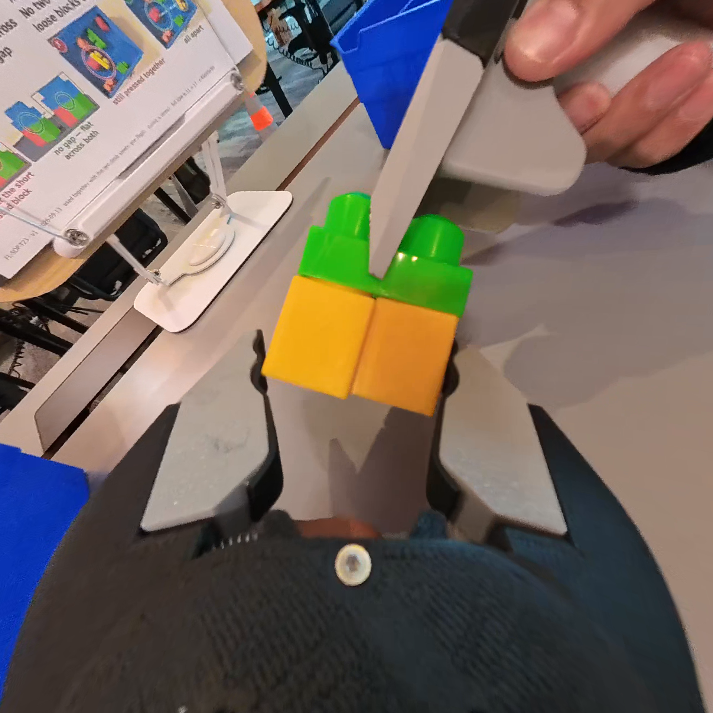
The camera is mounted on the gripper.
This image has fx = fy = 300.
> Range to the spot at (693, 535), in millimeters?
112 mm
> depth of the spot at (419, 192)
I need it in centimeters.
9.5 cm
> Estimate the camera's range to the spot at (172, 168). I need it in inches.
10.2 in
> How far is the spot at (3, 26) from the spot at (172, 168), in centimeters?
10.3 cm
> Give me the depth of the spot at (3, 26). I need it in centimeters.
18.5 cm
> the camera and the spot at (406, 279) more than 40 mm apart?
yes
